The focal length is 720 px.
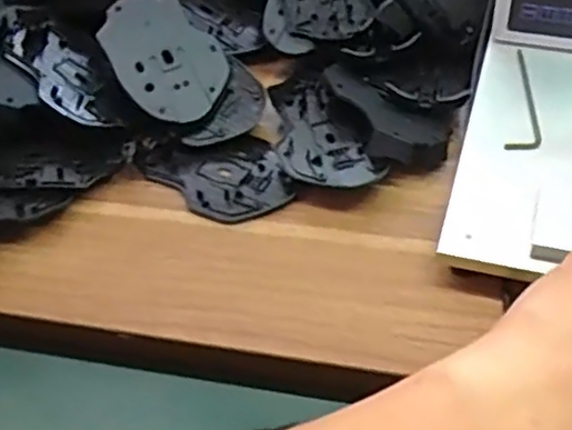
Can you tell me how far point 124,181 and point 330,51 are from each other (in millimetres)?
176

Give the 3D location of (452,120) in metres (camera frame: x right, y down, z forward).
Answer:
(0.116, -0.066, 0.497)

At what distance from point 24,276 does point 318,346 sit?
0.178 meters

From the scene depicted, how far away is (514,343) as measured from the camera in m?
0.272

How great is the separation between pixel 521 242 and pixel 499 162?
0.208 ft

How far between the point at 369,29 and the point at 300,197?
0.149 m

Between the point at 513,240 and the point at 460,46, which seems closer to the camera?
the point at 513,240

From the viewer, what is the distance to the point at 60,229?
45.3 centimetres

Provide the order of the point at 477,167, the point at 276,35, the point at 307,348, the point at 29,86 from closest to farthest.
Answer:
the point at 307,348 < the point at 477,167 < the point at 29,86 < the point at 276,35

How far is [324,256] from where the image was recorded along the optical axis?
0.438m

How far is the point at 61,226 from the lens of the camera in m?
0.454

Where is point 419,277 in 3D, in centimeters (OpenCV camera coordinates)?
(7.8, 3.6, 42.3)

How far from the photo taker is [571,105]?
1.559 ft

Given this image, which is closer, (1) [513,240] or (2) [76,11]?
(1) [513,240]

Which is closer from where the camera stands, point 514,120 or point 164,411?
point 164,411

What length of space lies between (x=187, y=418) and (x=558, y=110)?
30.5 cm

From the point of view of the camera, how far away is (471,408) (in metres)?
0.261

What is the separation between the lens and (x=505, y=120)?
0.469m

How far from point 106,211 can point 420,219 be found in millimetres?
199

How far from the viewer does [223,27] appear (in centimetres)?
57.0

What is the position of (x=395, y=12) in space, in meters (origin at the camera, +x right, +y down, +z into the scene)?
(0.081, -0.148, 0.524)

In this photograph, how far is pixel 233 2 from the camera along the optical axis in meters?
0.576

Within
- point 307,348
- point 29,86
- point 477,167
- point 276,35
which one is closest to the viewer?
point 307,348
